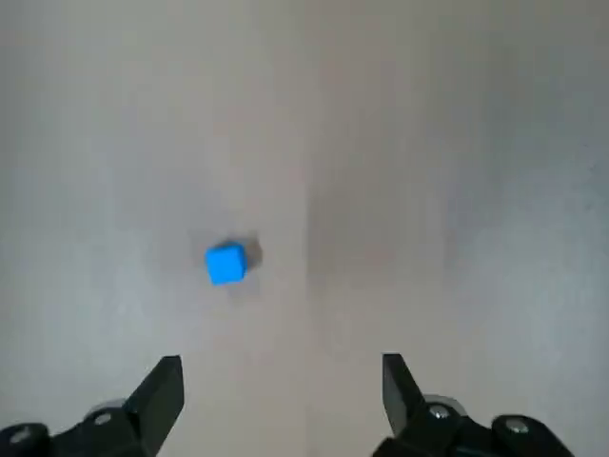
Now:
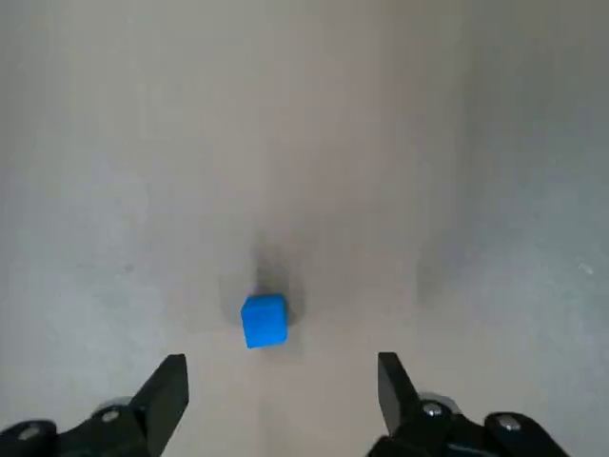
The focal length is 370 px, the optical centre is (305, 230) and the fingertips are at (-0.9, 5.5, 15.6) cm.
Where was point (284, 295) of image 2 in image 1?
[244, 245]
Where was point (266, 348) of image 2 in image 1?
[229, 285]
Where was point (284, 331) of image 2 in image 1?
[242, 273]
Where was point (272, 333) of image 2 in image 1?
[230, 270]
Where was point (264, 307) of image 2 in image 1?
[223, 255]
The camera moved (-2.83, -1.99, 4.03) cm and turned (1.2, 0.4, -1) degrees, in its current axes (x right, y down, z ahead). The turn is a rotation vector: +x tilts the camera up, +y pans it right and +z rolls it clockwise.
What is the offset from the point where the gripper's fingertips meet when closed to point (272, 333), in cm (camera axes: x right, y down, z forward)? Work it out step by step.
Same point in image 1: (230, 270)
Lens distortion: small
With the camera's turn undone = (230, 270) rotated by (-1.2, -0.4, 1) degrees = (226, 277)
Disparity in y = 277 - 333 = -56 px
Pixels from centre = 277 - 230 = 47 px
Depth = (focal length · move down - pixels from centre · move ahead) / disparity = (370 · (-1.99) - 47 · 4.03) / (-56) = (-736.3 - 189.41) / (-56) = -925.71 / (-56) = 16.5 cm
Right of the camera = (x - centre x) · depth / focal length = (272 - 305) · 16.5 / 370 = -1.5 cm
Down from the camera = (y - centre y) · depth / focal length = (333 - 230) · 16.5 / 370 = 4.6 cm
Offset = (right, down, depth) - fingertips = (-1.5, 4.6, 16.5) - (-0.9, 5.5, 15.6) = (-0.6, -0.9, 0.9) cm
Between the fingers? maybe
